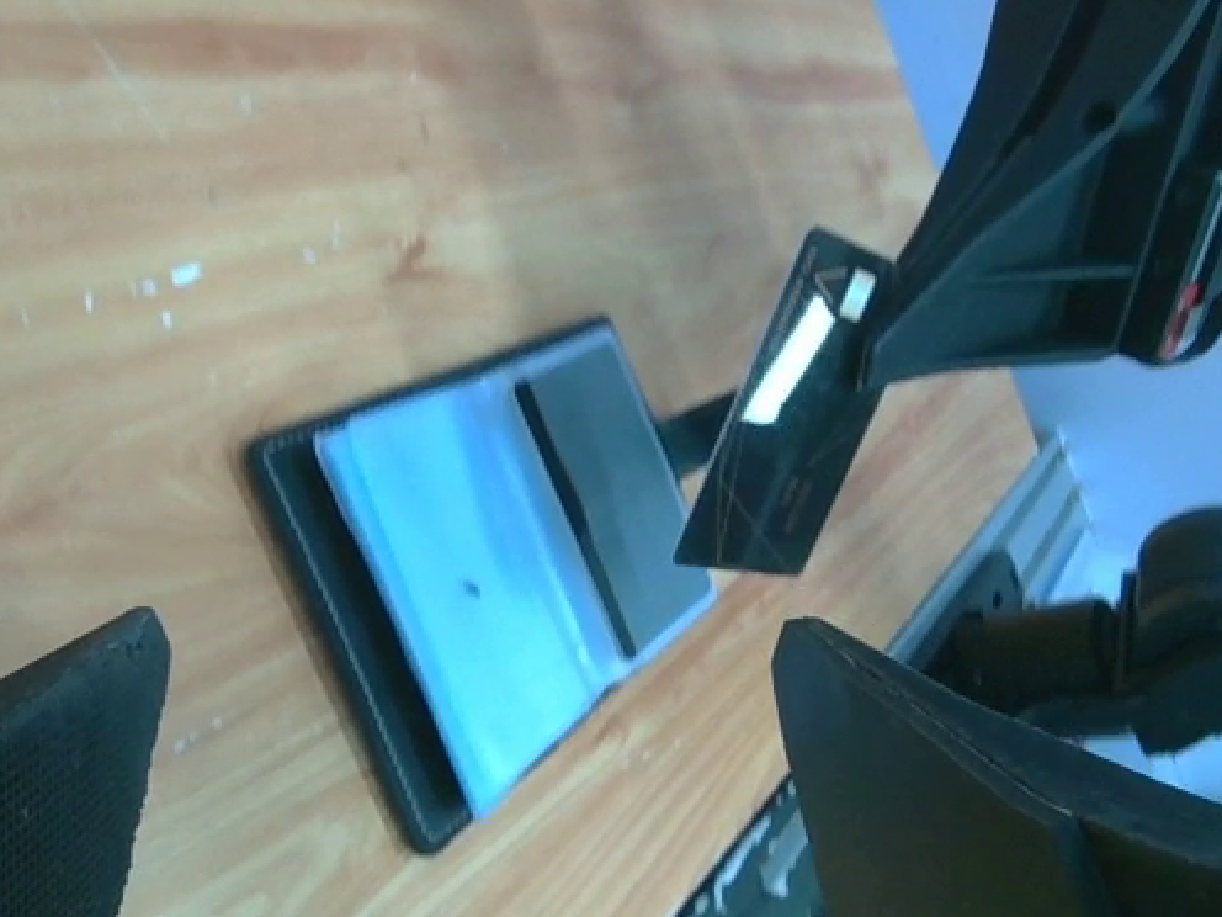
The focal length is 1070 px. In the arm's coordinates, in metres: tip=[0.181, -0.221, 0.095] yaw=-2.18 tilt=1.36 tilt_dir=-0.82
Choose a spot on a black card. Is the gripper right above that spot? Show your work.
Black card: at (801, 403)
Where the gripper would land: (151, 714)
Gap right in the picture ~ 0.118 m
Gap up in the picture ~ 0.085 m
Picture right, in the arm's axes = (cos(yaw), sin(yaw)) = (cos(-2.18), sin(-2.18)) = (-0.572, -0.820)
Picture up, in the arm's axes = (-sin(yaw), cos(yaw)) = (0.820, -0.572)
Move = gap right * picture right + gap up * picture up = 0.118 * (-0.572, -0.820) + 0.085 * (0.820, -0.572) = (0.002, -0.145) m
Target = tip + move = (0.181, -0.221) + (0.002, -0.145) = (0.183, -0.366) m
Length of the move = sqrt(0.002**2 + (-0.145)**2) = 0.145 m
Lined up (within 0.02 m)? 0.145 >= 0.02, so no
